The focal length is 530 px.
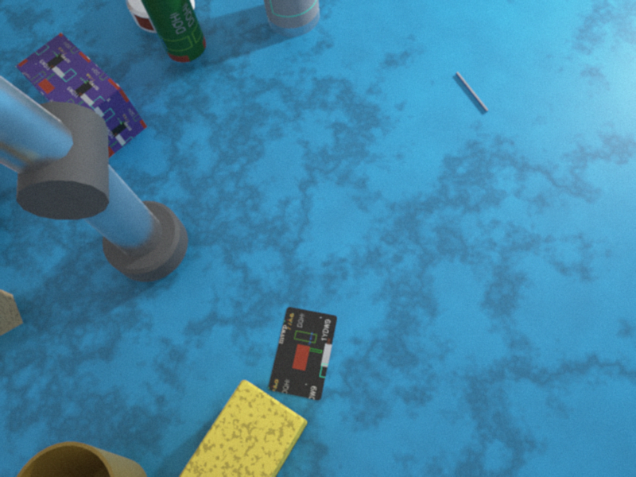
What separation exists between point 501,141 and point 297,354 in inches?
13.12

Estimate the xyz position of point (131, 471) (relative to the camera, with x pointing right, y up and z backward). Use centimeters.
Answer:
(-16.3, -20.3, -46.1)

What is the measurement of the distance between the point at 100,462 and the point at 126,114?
0.374 m

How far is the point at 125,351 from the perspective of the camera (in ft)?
1.798

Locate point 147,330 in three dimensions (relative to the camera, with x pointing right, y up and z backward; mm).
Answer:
(-180, -97, -555)

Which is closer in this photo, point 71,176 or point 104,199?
point 71,176

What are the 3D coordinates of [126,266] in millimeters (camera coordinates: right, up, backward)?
(-199, -29, -546)

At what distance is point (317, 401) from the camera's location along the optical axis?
51.4 centimetres

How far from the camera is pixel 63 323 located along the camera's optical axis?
565 millimetres

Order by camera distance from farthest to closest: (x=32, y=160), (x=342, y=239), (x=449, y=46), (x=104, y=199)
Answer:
(x=449, y=46) > (x=342, y=239) > (x=104, y=199) > (x=32, y=160)

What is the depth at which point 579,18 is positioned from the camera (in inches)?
26.01

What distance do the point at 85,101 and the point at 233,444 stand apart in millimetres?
395

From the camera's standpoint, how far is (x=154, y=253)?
21.62 inches

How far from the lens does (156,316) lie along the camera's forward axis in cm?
56.0

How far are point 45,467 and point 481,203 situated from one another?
0.485 meters

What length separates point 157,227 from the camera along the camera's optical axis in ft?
1.789

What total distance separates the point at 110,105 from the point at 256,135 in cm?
16.6

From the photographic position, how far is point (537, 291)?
536 mm

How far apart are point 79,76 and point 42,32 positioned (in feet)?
0.664

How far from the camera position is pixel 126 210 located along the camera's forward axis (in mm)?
477

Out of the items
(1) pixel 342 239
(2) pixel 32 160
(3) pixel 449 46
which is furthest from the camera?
(3) pixel 449 46

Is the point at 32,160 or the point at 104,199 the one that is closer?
the point at 32,160
